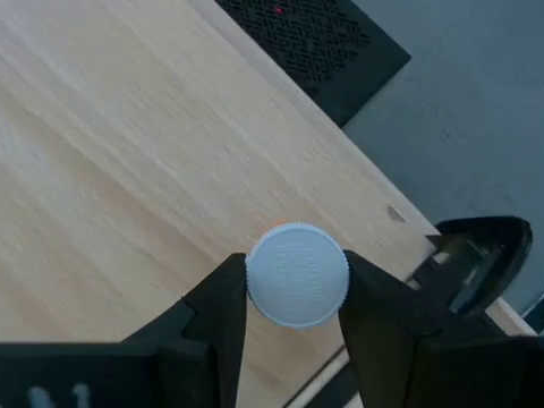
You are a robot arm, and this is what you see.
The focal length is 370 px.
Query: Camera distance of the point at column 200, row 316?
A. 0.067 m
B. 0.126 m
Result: A. 0.067 m
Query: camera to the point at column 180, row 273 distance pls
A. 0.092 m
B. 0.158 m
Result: B. 0.158 m
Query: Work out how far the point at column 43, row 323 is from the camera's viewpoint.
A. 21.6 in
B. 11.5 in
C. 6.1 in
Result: C. 6.1 in
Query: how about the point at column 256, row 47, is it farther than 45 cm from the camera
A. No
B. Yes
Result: A. No
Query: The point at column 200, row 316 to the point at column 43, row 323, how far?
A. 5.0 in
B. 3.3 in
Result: A. 5.0 in
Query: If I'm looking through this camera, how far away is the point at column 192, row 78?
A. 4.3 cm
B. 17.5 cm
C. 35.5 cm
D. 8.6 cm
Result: B. 17.5 cm
